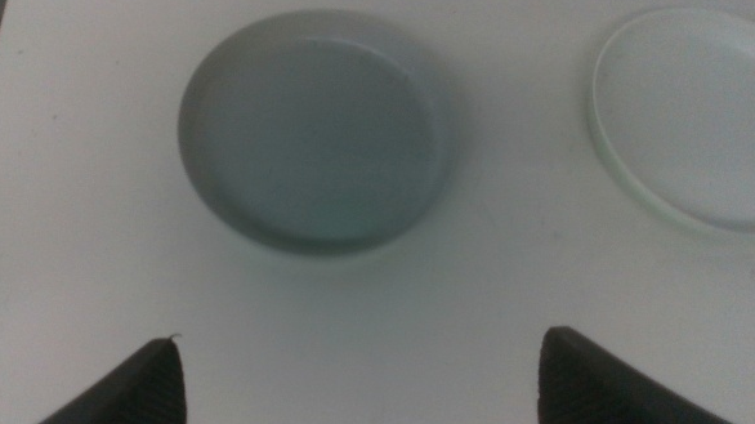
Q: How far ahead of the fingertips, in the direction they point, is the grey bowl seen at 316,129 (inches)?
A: 11.5 in
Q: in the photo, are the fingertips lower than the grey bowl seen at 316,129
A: yes
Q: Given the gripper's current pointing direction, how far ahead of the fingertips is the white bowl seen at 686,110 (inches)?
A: 12.7 in
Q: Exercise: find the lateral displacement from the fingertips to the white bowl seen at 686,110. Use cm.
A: 24.6 cm right
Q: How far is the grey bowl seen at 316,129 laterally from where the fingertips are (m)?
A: 0.021 m left
